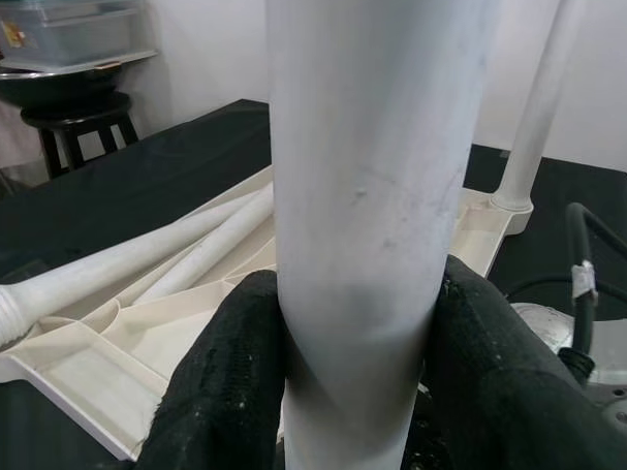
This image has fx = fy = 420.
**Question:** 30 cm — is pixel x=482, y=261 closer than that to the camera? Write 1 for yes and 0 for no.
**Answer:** 0

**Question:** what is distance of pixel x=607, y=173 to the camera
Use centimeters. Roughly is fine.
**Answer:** 68 cm

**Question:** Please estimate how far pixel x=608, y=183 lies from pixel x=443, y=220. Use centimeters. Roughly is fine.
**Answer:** 74 cm

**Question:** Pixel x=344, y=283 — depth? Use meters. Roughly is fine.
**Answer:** 0.06 m

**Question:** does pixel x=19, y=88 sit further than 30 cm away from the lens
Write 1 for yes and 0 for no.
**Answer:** 1

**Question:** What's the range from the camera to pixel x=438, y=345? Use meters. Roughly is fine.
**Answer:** 0.07 m

